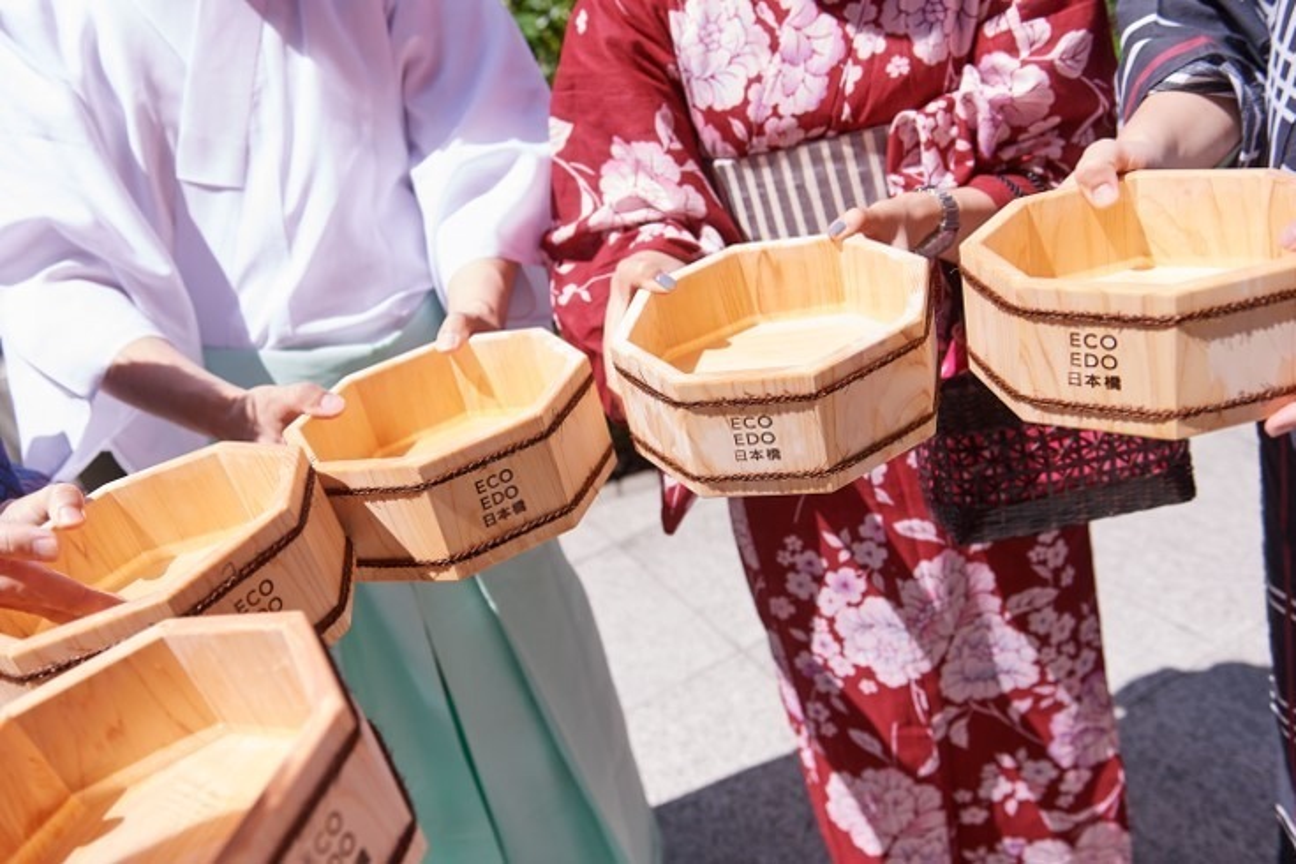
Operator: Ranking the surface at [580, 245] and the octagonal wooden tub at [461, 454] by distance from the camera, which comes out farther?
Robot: The surface at [580, 245].
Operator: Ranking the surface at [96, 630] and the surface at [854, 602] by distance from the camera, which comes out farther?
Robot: The surface at [854, 602].
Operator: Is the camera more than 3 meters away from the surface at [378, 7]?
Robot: No.
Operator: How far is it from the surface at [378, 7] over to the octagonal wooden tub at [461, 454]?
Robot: About 0.60 meters, straight-line.
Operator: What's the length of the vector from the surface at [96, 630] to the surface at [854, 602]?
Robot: The distance is about 0.79 meters.
